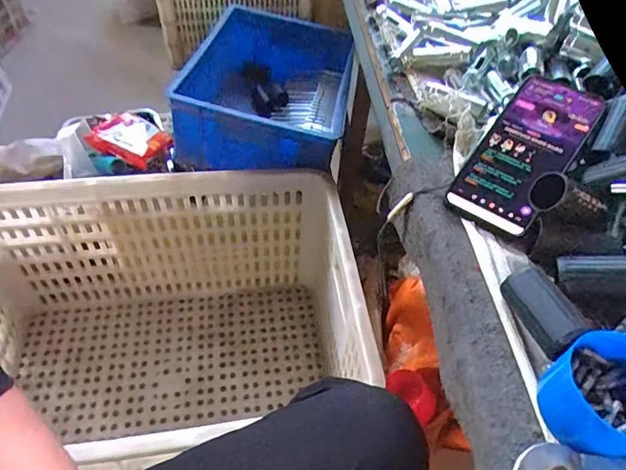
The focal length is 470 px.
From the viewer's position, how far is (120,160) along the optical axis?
859 millimetres

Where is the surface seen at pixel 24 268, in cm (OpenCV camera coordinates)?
(-57.3, 6.6, 93.1)

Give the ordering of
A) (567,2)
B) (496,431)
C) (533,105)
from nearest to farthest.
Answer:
1. (496,431)
2. (533,105)
3. (567,2)

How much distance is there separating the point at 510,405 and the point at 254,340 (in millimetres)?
737

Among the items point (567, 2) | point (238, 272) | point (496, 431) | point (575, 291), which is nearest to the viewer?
point (496, 431)

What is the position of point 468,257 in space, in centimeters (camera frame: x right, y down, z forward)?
(12.9, 1.9, 38.9)

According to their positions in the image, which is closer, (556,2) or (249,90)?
(556,2)

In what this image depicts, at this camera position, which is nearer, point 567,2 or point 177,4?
point 567,2

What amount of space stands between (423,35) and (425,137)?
181mm

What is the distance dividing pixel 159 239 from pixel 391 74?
54.9cm

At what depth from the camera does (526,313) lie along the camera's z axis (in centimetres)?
32.9

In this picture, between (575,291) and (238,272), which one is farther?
(238,272)

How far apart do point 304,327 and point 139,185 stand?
456 millimetres

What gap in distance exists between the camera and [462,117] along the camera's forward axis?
1.574 feet

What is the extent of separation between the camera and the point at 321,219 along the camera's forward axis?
36.38 inches

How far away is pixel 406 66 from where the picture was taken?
58.0cm

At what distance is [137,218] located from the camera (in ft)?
2.79

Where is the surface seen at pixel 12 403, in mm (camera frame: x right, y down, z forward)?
(-179, 101, 280)

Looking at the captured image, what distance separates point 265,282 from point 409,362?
16.39 inches

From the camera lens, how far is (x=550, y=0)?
1.769 feet

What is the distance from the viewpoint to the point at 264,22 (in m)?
0.96

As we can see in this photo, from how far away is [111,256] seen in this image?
93.0cm

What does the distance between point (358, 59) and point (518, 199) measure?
0.41 metres
